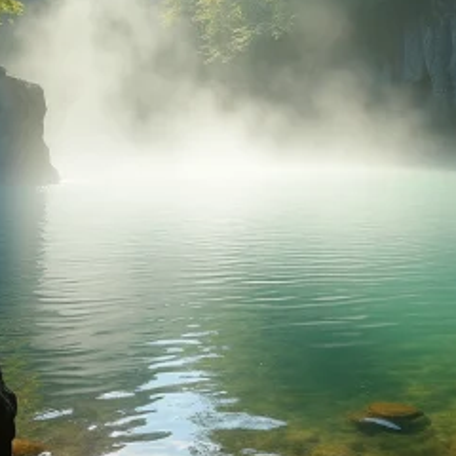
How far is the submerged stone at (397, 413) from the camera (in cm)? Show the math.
Edge pixels: (364, 411), (423, 414)
Real size ≈ 34.4 cm
Apparent size = √((423 - 364)² + (414 - 411)²) = 59 px
Focal length ≈ 780 px
Distance = focal length · real size / apparent size = 780 · 34.4 / 59 = 454.8 cm
